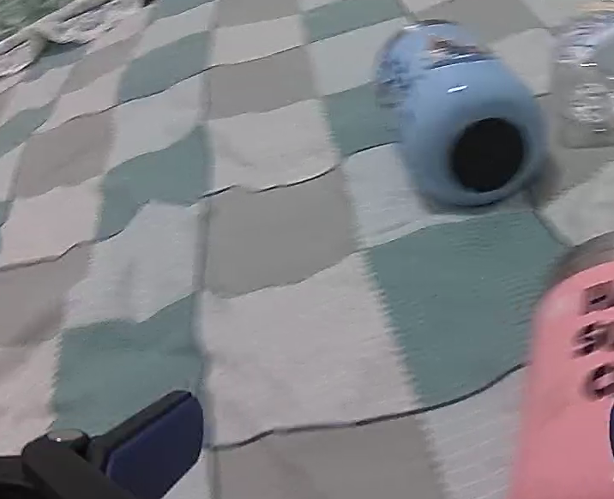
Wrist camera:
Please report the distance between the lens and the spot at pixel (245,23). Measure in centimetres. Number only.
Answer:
65.8
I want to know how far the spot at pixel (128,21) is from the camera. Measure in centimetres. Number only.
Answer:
79.4
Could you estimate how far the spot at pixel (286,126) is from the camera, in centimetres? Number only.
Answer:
47.6
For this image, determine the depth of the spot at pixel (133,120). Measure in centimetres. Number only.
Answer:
57.0
